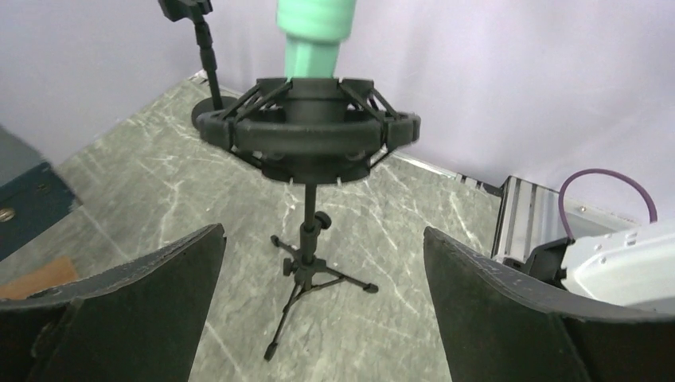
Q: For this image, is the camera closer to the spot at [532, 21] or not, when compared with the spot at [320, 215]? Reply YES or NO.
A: NO
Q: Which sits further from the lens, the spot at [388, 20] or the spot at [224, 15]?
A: spot at [224, 15]
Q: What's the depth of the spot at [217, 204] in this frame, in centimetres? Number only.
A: 55.3
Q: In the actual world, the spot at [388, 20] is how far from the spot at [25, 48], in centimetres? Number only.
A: 52.7
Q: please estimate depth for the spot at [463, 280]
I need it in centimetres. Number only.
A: 10.2
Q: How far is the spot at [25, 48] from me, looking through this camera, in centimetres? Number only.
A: 47.4
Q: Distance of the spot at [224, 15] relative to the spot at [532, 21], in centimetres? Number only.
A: 54.3
